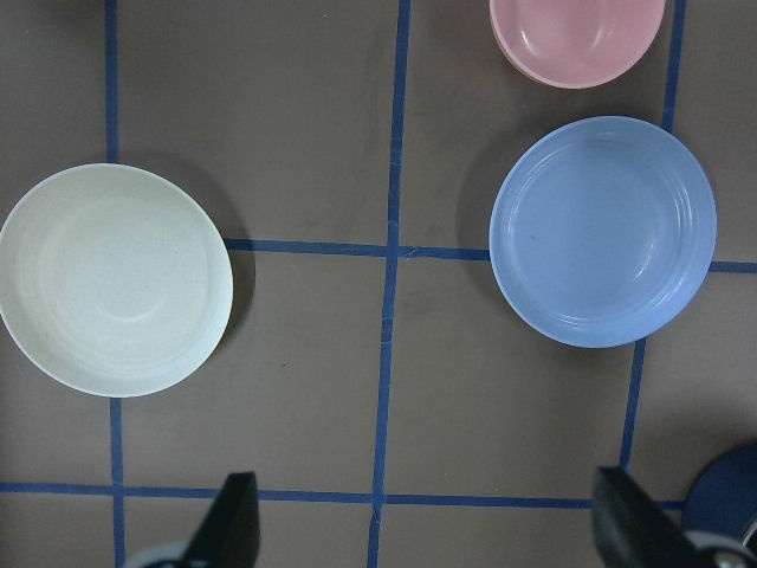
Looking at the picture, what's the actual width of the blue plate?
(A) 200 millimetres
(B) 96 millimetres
A
